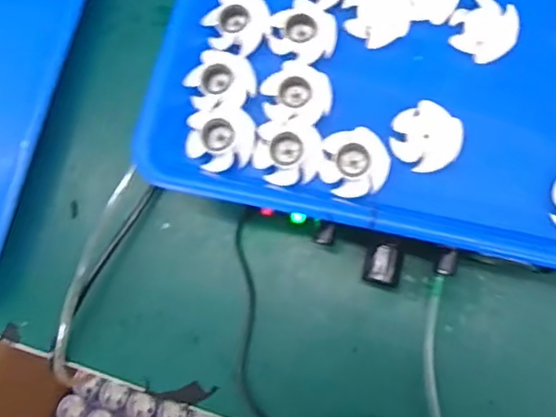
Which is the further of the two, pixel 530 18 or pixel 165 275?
pixel 165 275

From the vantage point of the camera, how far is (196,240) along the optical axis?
1.492ft

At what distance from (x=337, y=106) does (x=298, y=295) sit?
0.485ft

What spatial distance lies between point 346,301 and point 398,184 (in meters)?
0.112

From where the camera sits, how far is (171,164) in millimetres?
382

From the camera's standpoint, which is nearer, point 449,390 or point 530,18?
point 530,18

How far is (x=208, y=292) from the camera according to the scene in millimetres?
448

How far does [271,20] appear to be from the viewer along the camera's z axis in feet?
1.286

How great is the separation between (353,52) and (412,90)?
0.048m

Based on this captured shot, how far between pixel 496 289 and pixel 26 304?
354mm

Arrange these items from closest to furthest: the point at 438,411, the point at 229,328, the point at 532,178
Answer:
the point at 532,178, the point at 438,411, the point at 229,328

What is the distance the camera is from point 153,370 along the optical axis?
444 mm

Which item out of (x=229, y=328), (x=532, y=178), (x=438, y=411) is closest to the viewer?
(x=532, y=178)

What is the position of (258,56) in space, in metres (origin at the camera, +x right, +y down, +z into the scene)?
(-0.012, -0.105, 0.390)

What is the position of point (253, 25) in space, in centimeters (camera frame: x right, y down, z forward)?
(-1.6, -12.7, 39.2)

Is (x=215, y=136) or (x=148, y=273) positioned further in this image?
(x=148, y=273)

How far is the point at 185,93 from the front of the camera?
393 mm

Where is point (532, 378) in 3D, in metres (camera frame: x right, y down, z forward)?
(0.185, 0.122, 0.403)

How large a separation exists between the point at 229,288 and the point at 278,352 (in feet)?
0.198

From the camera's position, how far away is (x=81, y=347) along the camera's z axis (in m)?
0.452

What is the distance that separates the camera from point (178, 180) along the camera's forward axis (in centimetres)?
37.9

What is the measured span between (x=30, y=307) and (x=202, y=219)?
0.469 feet

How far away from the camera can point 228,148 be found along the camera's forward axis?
37.8 cm
